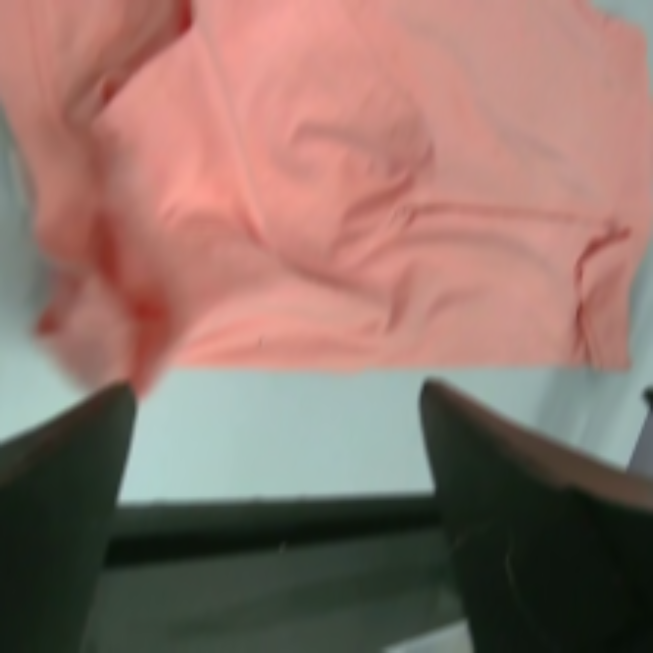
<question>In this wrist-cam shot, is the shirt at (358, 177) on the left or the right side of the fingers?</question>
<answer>right</answer>
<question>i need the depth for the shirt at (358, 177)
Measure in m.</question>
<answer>0.315</answer>
